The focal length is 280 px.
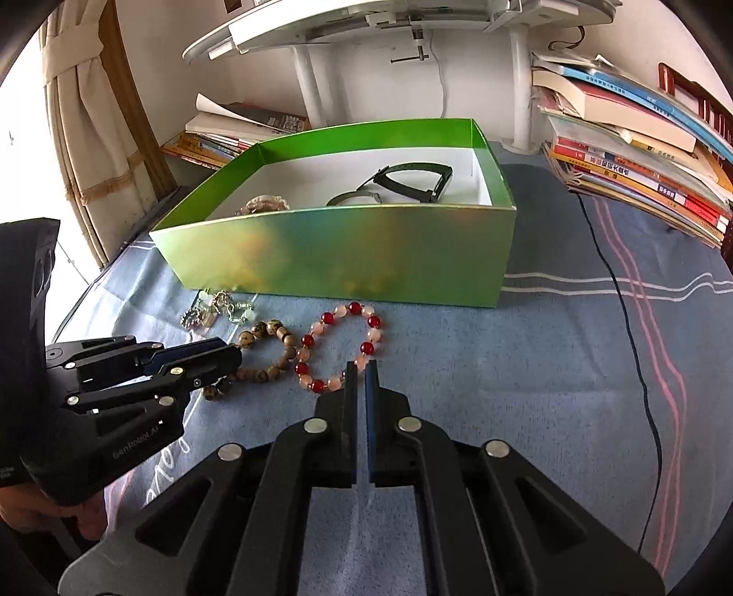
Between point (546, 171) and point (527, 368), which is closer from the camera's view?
point (527, 368)

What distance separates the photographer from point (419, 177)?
0.904 feet

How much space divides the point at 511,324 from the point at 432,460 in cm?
12.4

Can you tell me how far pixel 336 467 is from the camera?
0.07 metres

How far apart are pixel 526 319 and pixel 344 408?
0.431 feet

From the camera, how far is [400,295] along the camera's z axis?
176 millimetres

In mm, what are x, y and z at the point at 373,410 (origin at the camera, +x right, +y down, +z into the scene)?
(3, 37, 88)

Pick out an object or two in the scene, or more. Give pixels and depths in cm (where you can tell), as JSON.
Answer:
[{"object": "curtain", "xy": [87, 138]}, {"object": "black cable", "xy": [625, 311]}, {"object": "brown wooden bead bracelet", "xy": [266, 353]}, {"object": "ring", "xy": [216, 310]}, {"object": "black watch", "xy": [412, 181], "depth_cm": 27.6}, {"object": "green box", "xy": [348, 257], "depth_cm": 16.2}]

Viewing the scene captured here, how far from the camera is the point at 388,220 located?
13.6 centimetres

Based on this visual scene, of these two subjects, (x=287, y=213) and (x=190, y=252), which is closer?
(x=287, y=213)

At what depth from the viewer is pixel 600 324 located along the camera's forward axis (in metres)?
0.14

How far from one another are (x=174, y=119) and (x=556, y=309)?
0.70 meters

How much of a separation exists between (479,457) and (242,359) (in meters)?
0.16

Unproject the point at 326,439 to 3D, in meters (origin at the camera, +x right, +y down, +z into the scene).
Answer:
(-0.010, 0.041, 0.074)

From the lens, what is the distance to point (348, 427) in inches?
3.14

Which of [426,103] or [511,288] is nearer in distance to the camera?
[511,288]

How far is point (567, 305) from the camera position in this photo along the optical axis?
0.510 feet

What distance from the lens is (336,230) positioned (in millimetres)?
148
